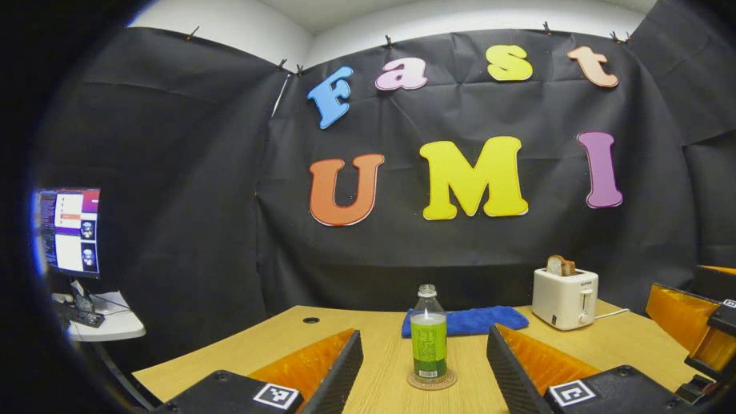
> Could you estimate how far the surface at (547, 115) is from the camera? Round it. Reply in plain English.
The camera is 67 cm from the surface at (547, 115).
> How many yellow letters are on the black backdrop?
There are two yellow letters.
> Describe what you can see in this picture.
A gripper with orange and black fingers faces a wooden table holding a bottle, a blue cloth and a white toaster with bread in it, in front of black curtains with colourful letters on them.
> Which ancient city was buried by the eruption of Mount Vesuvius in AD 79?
Pompeii was buried by that eruption.
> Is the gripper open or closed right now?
The gripper is open, with a wide gap between its two fingers.
